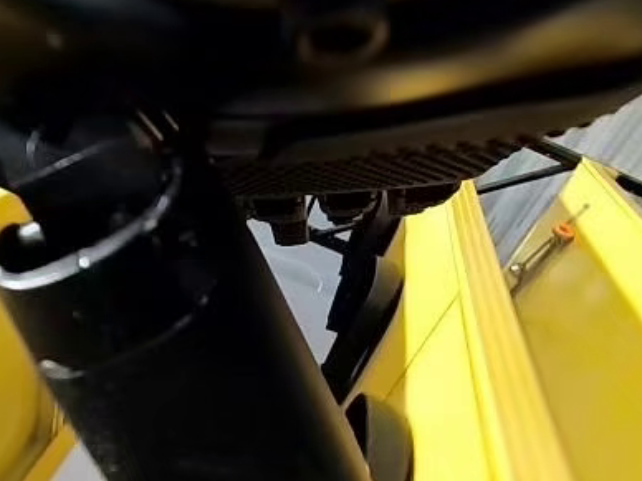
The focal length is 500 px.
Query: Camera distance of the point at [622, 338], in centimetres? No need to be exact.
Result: approximately 84 cm
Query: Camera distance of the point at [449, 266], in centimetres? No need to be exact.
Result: approximately 56 cm
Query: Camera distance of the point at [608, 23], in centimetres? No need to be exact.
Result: approximately 5 cm
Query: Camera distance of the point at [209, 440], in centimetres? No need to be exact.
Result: approximately 6 cm
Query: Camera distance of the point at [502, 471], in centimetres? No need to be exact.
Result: approximately 31 cm
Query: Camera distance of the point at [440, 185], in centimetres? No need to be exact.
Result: approximately 10 cm
